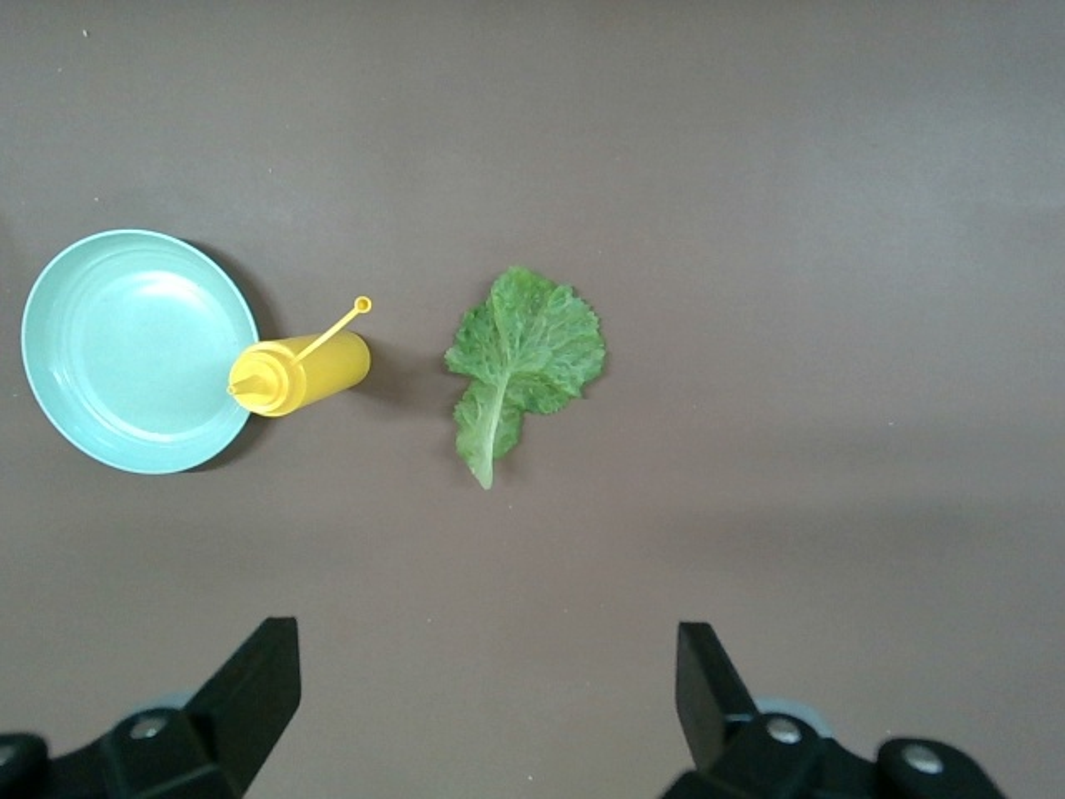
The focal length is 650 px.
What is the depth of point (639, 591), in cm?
56.0
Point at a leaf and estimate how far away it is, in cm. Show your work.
Pixel: (526, 348)
Edges: (456, 420), (578, 299)
Span in the image = √((578 - 456)² + (420 - 299)²) = 172 px
Physical span ≈ 13.9 cm
Distance = focal length × physical span / span in the image = 650 × 13.9 / 172 = 52.5 cm
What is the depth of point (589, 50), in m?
0.492
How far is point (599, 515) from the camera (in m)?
0.551
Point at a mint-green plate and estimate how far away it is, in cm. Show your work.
Pixel: (138, 325)
Edges: (122, 468), (152, 232)
Span in the image = √((152 - 122)² + (468 - 232)²) = 238 px
Physical span ≈ 19.7 cm
Distance = focal length × physical span / span in the image = 650 × 19.7 / 238 = 53.8 cm
